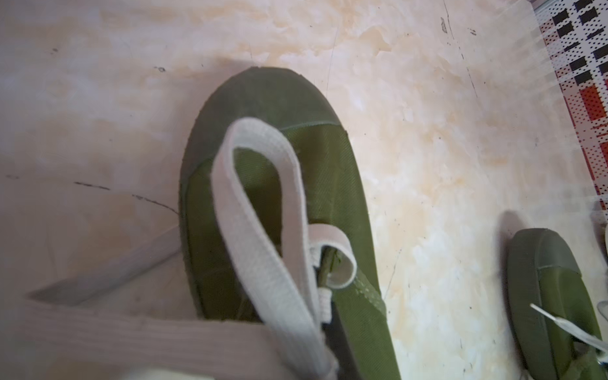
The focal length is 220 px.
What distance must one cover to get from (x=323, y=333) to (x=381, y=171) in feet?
0.499

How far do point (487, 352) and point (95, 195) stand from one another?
0.328 meters

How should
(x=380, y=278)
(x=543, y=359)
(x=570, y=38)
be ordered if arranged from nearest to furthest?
(x=380, y=278), (x=543, y=359), (x=570, y=38)

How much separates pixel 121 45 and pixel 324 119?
12.4 cm

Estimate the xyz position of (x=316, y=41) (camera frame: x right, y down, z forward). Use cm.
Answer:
(1.1, -12.1, 19.1)

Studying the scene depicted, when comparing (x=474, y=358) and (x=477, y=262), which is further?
(x=477, y=262)

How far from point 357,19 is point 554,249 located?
0.298 m

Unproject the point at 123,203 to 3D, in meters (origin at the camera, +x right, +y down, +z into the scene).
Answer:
(-0.092, 0.006, 0.116)

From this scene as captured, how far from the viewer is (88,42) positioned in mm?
124

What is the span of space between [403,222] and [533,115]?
0.370 meters

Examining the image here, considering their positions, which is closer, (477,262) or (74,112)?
(74,112)

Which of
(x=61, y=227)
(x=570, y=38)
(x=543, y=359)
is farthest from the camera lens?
(x=570, y=38)

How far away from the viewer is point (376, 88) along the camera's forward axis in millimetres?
211

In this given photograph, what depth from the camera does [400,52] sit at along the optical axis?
23.8cm

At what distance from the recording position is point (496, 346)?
21.3 centimetres

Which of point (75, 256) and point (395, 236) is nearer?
point (75, 256)

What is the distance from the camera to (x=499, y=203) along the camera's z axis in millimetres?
263

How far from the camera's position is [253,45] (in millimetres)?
165

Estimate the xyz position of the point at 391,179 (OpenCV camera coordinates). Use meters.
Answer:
(0.080, -0.009, 0.197)

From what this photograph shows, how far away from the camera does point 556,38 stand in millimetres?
476

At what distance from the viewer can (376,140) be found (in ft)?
0.651

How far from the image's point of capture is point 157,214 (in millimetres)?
121

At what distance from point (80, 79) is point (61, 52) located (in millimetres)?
15
